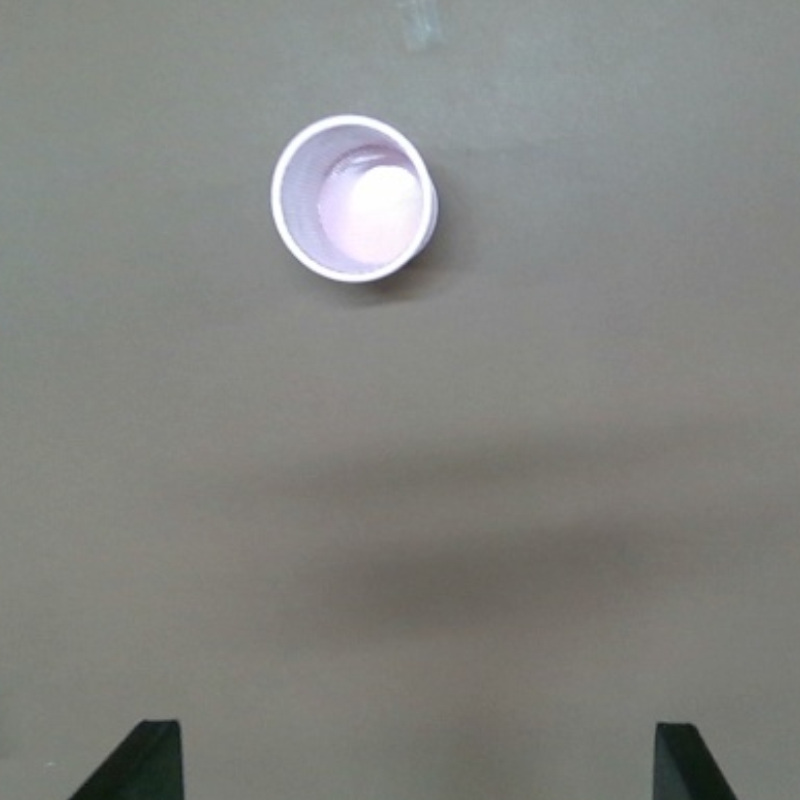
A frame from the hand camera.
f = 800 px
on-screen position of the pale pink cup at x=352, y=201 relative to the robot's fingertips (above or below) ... above
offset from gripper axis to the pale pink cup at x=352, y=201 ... 7 centimetres to the left, then 19 centimetres up
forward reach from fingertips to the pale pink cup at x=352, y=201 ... 39 centimetres
